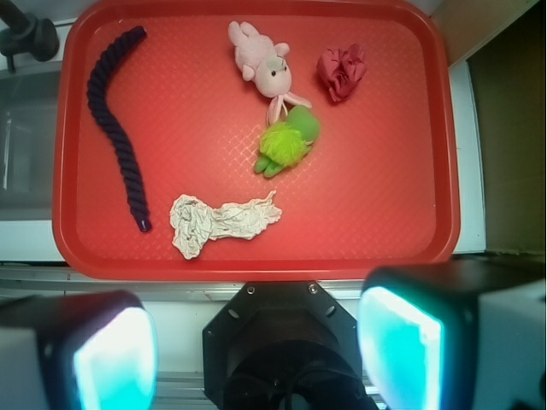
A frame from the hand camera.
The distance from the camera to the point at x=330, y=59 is 25.4cm.
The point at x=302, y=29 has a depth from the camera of 29.1cm.
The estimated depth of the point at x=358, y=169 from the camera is 28.5cm.
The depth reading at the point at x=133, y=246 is 27.2cm.
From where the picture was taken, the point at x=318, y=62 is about 26.3cm away.
